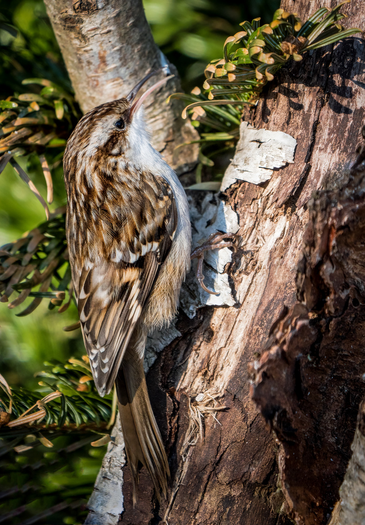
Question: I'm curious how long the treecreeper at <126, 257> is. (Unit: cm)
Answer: 12.0cm

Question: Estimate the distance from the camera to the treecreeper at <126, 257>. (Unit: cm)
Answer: 16.2cm

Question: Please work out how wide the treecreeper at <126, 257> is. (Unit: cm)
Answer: 3.7cm

